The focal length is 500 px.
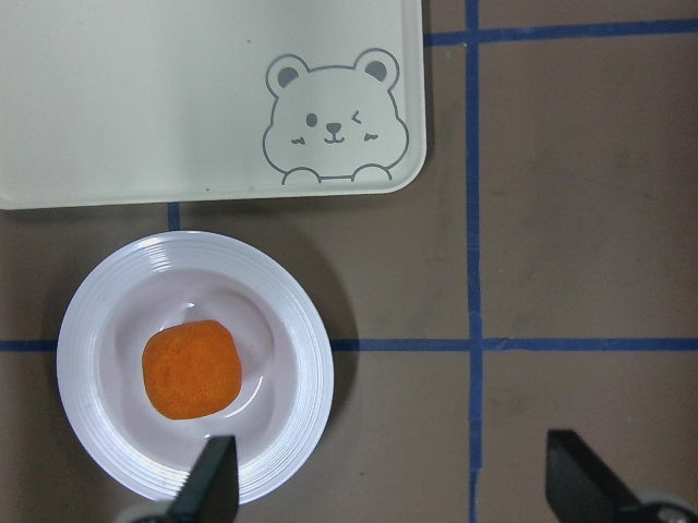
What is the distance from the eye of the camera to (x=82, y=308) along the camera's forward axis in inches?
15.61

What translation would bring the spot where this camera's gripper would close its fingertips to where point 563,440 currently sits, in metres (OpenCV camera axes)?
(0.046, -0.010, -0.022)

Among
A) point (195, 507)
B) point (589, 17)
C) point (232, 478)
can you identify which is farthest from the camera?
point (589, 17)

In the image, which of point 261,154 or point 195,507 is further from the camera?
point 261,154

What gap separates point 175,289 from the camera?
40.3 cm

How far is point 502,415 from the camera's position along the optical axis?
0.404 metres

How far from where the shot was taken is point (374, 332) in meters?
0.408

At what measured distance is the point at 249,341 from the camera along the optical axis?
416 millimetres

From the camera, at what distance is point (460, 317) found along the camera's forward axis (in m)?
0.401

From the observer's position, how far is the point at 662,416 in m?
0.392

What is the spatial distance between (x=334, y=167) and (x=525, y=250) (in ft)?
0.533

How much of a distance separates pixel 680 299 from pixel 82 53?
51.2cm

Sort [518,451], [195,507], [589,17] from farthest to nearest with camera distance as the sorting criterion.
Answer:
[518,451] → [589,17] → [195,507]

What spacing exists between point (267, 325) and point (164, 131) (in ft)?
0.585

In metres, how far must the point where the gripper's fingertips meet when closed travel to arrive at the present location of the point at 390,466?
0.281

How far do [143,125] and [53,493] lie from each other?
1.099ft

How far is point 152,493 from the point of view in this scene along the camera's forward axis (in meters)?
0.406

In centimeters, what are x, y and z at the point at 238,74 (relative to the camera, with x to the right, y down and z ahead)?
(-9.3, -14.6, 40.0)

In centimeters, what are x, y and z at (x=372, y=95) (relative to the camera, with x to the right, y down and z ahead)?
(1.3, -12.7, 39.1)

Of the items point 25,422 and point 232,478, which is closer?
point 232,478

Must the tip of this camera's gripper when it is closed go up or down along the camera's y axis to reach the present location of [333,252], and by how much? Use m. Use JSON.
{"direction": "up", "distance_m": 0.065}

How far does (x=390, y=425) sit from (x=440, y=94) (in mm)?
267

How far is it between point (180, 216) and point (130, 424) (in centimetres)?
17.6

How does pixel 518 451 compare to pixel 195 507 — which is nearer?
pixel 195 507

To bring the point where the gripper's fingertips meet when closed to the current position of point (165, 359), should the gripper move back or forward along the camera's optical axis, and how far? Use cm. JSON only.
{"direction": "forward", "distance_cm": 19.6}

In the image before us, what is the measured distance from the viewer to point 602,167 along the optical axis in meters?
0.381

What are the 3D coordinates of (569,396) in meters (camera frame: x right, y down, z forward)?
(0.169, 0.109, 0.397)
